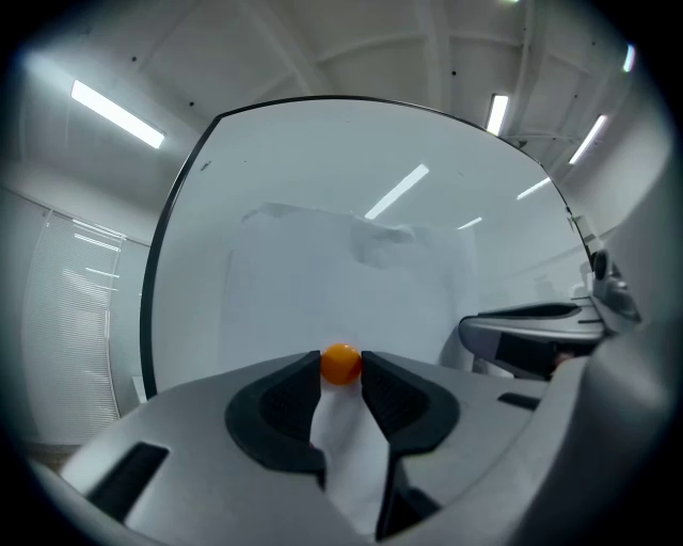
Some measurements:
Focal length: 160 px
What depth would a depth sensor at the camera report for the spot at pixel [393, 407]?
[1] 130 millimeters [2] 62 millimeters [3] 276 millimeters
[2] 62 millimeters
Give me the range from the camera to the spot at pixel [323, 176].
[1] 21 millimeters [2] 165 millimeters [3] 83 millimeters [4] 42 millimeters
[2] 165 millimeters
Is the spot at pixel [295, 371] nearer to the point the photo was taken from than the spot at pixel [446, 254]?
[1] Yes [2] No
[1] Yes
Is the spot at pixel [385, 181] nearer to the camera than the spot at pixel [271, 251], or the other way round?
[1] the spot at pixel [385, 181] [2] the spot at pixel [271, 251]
[2] the spot at pixel [271, 251]
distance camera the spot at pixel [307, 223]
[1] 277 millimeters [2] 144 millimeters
[2] 144 millimeters
